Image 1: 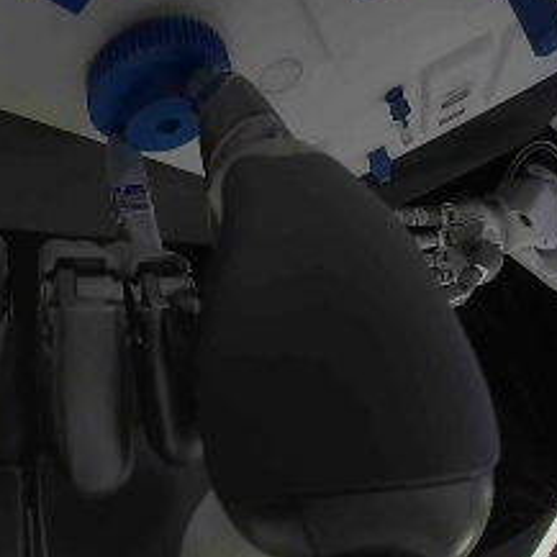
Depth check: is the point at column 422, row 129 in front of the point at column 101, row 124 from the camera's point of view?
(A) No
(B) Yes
(A) No
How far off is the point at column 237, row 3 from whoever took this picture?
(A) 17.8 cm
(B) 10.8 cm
(B) 10.8 cm
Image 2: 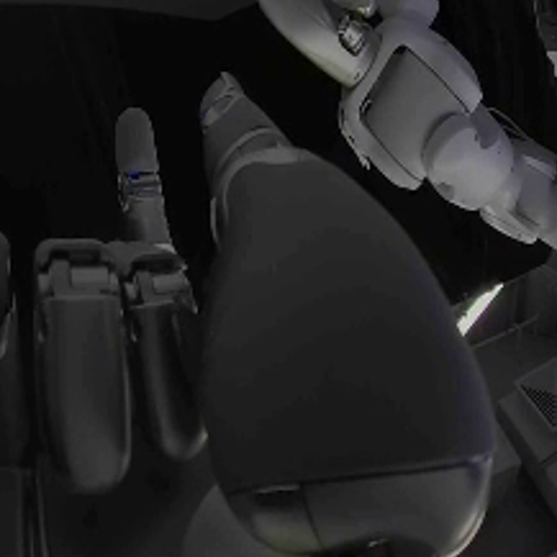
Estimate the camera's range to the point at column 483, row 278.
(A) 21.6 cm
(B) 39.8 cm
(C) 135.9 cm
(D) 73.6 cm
(C) 135.9 cm
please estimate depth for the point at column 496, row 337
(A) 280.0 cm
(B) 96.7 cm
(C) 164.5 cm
(A) 280.0 cm
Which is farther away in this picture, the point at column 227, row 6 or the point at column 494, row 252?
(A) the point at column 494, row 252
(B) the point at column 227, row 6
(A) the point at column 494, row 252
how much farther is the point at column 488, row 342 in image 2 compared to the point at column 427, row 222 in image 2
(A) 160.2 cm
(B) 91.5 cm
(A) 160.2 cm
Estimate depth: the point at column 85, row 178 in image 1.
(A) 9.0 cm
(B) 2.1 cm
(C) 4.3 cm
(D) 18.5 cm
(D) 18.5 cm
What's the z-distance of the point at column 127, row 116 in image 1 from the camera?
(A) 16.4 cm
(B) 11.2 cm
(B) 11.2 cm
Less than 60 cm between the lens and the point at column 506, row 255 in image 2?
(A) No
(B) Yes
(A) No
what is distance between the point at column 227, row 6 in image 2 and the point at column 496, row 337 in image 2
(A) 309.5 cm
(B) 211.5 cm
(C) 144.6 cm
(A) 309.5 cm
